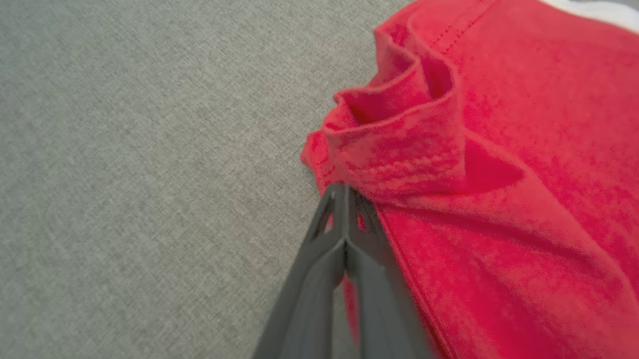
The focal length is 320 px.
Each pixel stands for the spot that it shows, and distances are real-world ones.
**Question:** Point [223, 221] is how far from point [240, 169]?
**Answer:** 22 mm

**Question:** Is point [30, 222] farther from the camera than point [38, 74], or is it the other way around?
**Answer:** Point [38, 74]

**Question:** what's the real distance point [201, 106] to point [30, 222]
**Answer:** 84 mm

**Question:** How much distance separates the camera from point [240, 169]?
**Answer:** 135 mm

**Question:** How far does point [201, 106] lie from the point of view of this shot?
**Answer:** 147 mm

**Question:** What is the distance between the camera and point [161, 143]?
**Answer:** 141 mm

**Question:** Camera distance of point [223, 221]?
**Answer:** 129 mm

